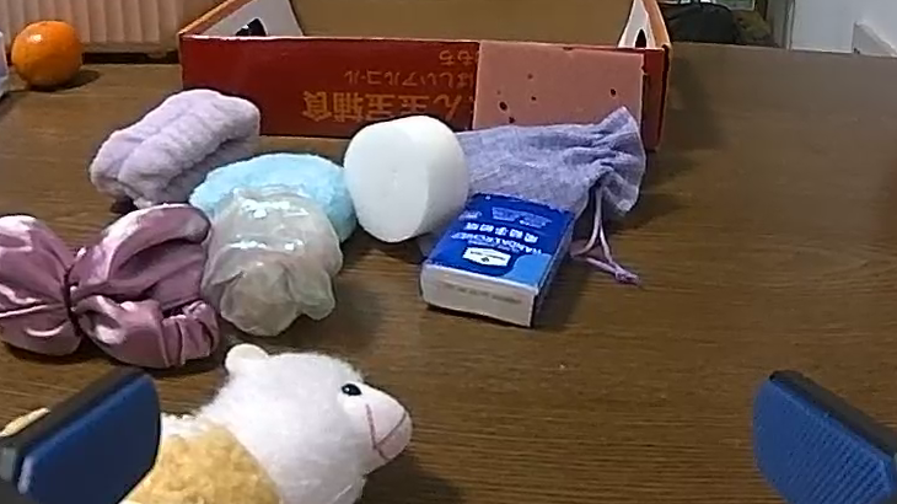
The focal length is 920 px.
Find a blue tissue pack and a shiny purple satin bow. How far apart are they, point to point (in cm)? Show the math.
Blue tissue pack: pixel (503, 248), depth ≈ 40.9 cm
Shiny purple satin bow: pixel (127, 293), depth ≈ 35.9 cm
Difference in the image plane ≈ 15.8 cm
Depth difference = 40.9 − 35.9 = 5.0 cm
Distance = √(difference in the image plane² + depth difference²) = √(15.8² + 5.0²) = 16.6 cm
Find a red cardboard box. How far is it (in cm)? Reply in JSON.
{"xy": [332, 54], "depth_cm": 58.4}
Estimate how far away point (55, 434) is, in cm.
10.2
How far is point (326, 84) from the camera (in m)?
0.59
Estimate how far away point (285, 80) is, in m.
0.59
